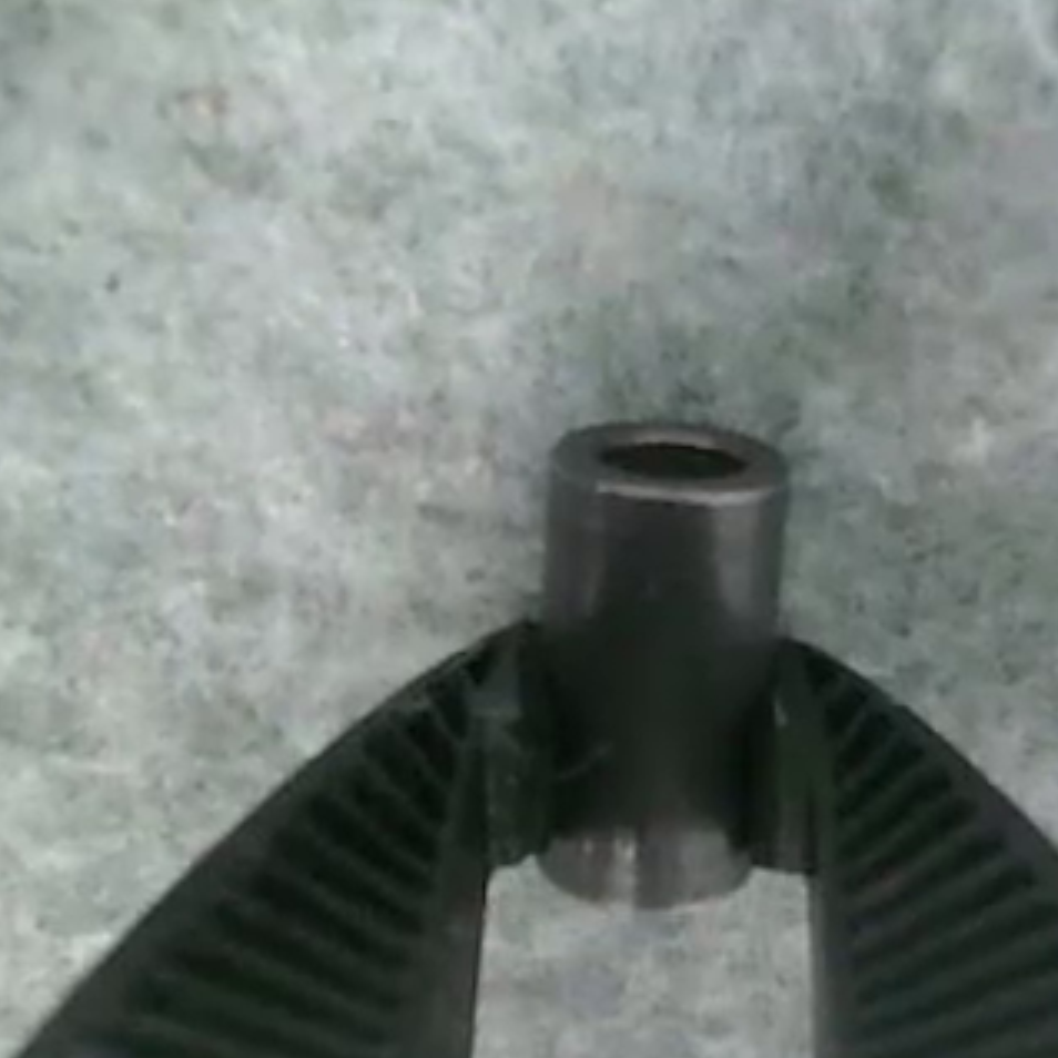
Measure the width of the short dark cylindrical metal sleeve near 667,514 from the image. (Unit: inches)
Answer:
To grasp the short dark cylindrical metal sleeve near 667,514, the gripper must open about 0.7 in.
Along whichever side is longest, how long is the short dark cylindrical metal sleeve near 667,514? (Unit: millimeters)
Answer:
Judging from the image, the short dark cylindrical metal sleeve near 667,514 is about 38 mm long.
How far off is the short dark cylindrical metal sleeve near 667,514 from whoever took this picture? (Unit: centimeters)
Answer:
Measured from the camera, the short dark cylindrical metal sleeve near 667,514 is 11.0 cm away.
